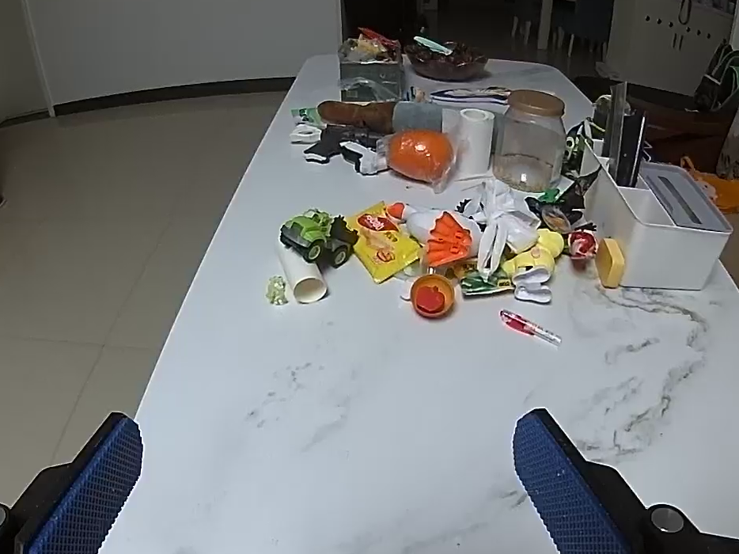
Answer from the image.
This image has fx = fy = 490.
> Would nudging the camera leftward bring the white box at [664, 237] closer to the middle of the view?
No.
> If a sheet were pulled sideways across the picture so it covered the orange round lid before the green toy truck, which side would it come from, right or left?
Right.
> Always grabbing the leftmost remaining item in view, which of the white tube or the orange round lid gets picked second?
The orange round lid.
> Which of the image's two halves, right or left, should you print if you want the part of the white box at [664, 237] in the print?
Right.
